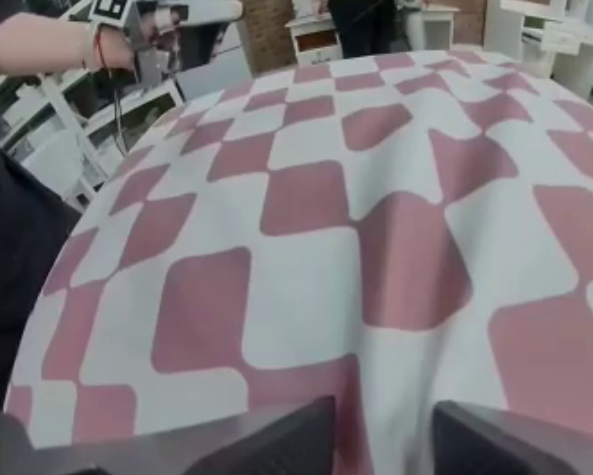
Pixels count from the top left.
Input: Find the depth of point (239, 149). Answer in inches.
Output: It's 12.1 in away.
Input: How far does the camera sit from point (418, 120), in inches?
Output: Roughly 9.2 in.
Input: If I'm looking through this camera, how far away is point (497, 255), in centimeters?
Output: Looks like 11.9 cm.
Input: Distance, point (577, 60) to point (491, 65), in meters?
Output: About 2.898 m.
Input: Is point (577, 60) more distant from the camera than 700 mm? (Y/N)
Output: Y.
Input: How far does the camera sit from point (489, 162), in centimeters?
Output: Around 16.9 cm.
